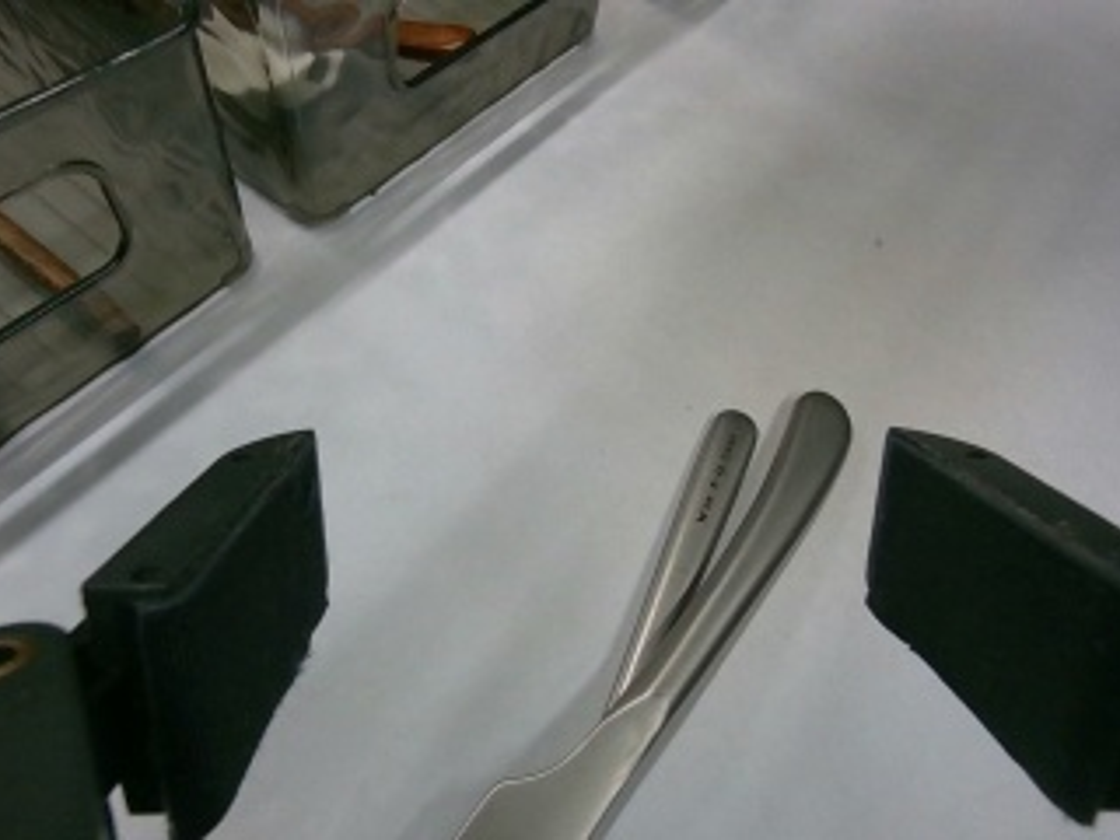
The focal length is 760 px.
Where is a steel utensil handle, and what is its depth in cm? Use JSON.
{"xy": [820, 428], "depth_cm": 21.4}
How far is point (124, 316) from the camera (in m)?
0.19
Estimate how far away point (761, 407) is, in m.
0.22
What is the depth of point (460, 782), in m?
0.16
